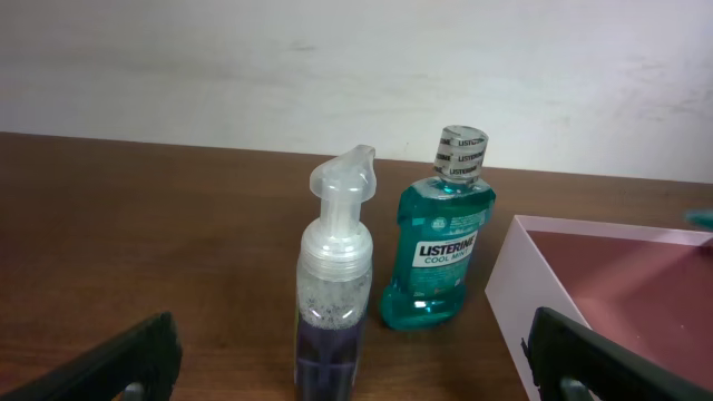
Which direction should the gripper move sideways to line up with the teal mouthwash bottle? right
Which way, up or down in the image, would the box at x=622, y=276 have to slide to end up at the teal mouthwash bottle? up
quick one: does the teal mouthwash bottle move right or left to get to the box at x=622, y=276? right
